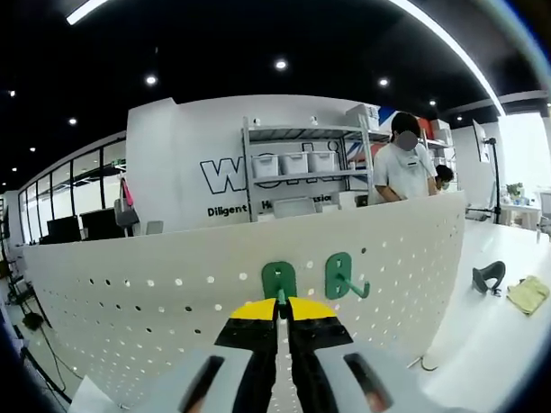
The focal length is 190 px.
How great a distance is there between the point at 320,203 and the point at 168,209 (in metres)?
2.065

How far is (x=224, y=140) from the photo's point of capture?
2397mm

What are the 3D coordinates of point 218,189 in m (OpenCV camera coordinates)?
(-0.755, -0.227, 2.433)

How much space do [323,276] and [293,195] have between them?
2.474m

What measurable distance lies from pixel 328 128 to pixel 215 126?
1481mm

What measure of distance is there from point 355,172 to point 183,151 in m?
2.224

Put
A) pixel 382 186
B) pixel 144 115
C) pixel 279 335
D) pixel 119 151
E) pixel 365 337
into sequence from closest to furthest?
pixel 279 335 → pixel 365 337 → pixel 382 186 → pixel 144 115 → pixel 119 151

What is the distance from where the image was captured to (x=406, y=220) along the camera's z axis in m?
0.161

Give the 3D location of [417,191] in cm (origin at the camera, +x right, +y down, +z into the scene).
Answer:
(105.1, -11.9, 112.5)

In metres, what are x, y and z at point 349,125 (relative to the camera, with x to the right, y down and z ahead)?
(1.147, -1.262, 2.608)

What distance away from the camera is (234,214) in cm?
250.6

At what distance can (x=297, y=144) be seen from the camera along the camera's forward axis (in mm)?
2615

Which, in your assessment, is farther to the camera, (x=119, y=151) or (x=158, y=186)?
(x=119, y=151)

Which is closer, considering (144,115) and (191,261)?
(191,261)

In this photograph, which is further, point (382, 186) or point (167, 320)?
point (382, 186)

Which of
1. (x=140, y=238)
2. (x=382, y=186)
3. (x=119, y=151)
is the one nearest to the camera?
(x=140, y=238)

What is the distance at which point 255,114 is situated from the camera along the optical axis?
2.459m

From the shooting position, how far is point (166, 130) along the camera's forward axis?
2086mm

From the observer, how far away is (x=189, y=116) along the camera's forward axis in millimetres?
2249

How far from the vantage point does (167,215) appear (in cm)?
221.1

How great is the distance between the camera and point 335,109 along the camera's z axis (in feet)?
8.934

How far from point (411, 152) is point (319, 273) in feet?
4.727

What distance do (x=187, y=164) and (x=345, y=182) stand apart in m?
2.286
